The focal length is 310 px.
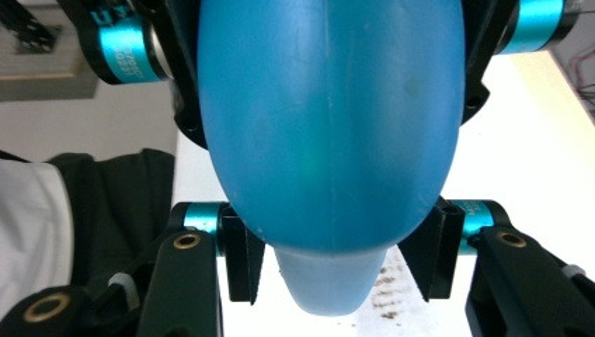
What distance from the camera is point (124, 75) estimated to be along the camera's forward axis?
89 millimetres

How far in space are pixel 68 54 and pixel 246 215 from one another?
181.2 cm

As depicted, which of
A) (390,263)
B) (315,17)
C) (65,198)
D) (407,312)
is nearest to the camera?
(315,17)

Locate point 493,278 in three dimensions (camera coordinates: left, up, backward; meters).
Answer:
(-0.040, -0.022, -0.061)

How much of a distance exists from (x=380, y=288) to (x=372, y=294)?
1.1 cm

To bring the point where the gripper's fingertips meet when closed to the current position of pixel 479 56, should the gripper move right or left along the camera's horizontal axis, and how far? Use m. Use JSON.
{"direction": "right", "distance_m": 0.029}

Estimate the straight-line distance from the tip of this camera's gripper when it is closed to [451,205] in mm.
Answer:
47

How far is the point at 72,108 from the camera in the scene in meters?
1.306

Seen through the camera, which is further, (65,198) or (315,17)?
(65,198)

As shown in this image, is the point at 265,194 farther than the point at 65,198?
No

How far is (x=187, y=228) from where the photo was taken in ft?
0.253

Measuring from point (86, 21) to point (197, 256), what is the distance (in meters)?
0.055

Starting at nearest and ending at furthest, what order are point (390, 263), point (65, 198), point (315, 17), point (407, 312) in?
point (315, 17)
point (407, 312)
point (390, 263)
point (65, 198)

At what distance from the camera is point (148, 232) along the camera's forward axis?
408 millimetres

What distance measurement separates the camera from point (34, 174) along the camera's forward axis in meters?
0.371

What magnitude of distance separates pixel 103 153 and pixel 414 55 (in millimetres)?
1398

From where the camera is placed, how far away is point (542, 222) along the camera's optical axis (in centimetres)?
36.1

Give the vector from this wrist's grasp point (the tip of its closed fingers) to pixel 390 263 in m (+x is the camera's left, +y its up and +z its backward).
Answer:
(-0.097, -0.101, -0.231)

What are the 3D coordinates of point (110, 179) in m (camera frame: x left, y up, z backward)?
(0.261, -0.015, -0.423)

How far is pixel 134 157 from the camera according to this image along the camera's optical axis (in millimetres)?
465

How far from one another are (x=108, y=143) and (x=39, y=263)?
3.454 ft

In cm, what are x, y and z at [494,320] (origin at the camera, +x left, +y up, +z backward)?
(-4.3, -3.3, -6.5)

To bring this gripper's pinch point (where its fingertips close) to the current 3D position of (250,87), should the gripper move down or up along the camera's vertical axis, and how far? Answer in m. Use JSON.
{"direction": "up", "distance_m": 0.020}

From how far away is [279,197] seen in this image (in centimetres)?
5.8

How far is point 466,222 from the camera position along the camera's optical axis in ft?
0.248

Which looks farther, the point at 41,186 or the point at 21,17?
the point at 21,17

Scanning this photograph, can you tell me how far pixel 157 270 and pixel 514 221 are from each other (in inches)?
16.54
